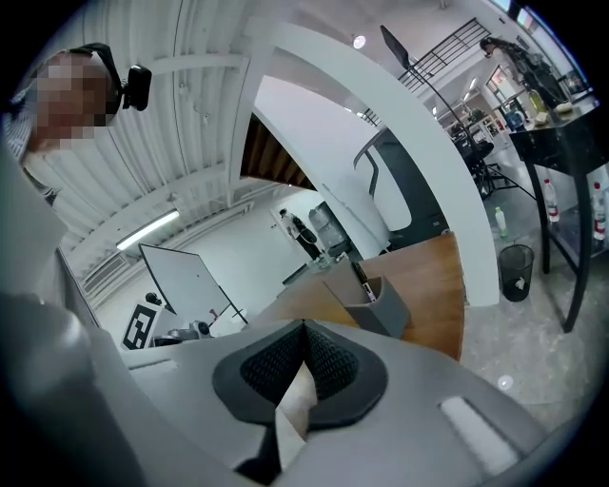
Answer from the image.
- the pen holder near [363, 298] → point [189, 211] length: 354 centimeters
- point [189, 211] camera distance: 255 centimeters
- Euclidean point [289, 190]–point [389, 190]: 384 centimeters
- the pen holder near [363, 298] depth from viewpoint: 26 centimeters
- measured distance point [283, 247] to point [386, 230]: 290 centimeters
